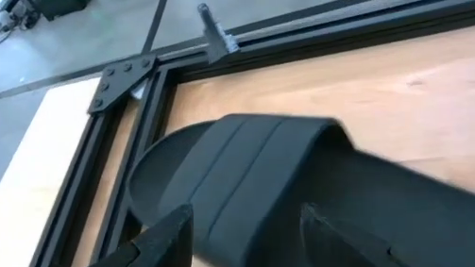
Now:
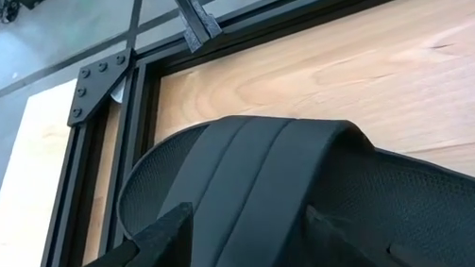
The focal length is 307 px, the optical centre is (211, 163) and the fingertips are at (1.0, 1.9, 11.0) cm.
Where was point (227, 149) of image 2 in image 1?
[228, 142]
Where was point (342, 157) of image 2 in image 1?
[325, 152]
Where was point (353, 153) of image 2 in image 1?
[335, 149]
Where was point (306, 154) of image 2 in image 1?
[294, 147]
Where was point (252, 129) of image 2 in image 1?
[251, 127]
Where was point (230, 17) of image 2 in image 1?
[249, 39]
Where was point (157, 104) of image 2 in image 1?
[171, 105]
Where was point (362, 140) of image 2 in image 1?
[344, 140]
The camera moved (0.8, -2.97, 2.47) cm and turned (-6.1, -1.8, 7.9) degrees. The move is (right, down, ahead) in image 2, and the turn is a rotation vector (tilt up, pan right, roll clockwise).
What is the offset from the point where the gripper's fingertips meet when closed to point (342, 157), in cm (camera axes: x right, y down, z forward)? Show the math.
Same point in image 1: (325, 152)
Lens distortion: small
Without the rotation = (325, 152) rotated by (6.1, 1.8, -7.9) degrees = (333, 102)
Disparity in y = 102 − 157 = -55 px
Pixels from centre = 102 − 163 = -61 px
Depth = (focal length × move down − pixels from centre × move ahead) / disparity = (307 × (-2.97) − (-61) × 2.47) / (-55) = (-911.79 − (-150.67)) / (-55) = -761.12 / (-55) = 13.8 cm
Right of the camera = (x − centre x) × depth / focal length = (342 − 211) × 13.8 / 307 = 5.9 cm
Down from the camera = (y − centre y) × depth / focal length = (157 − 163) × 13.8 / 307 = -0.3 cm
From the fingertips = (right, down, depth) − fingertips = (5.9, -0.3, 13.8) − (1.0, 1.9, 11.0) = (4.9, -2.2, 2.8) cm
If I closed now, would that point be between the fingertips? no
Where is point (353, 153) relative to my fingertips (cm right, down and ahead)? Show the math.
Same point in image 1: (335, 149)
Lens distortion: small
Without the rotation = (335, 149) rotated by (6.1, 1.8, -7.9) degrees = (343, 98)
Disparity in y = 98 − 153 = -55 px
Pixels from centre = 98 − 163 = -65 px
Depth = (focal length × move down − pixels from centre × move ahead) / disparity = (307 × (-2.97) − (-65) × 2.47) / (-55) = (-911.79 − (-160.55)) / (-55) = -751.24 / (-55) = 13.7 cm
Right of the camera = (x − centre x) × depth / focal length = (353 − 211) × 13.7 / 307 = 6.3 cm
Down from the camera = (y − centre y) × depth / focal length = (153 − 163) × 13.7 / 307 = -0.4 cm
From the fingertips = (right, down, depth) − fingertips = (6.3, -0.4, 13.7) − (1.0, 1.9, 11.0) = (5.3, -2.3, 2.7) cm
If I closed now, would that point be between the fingertips? no
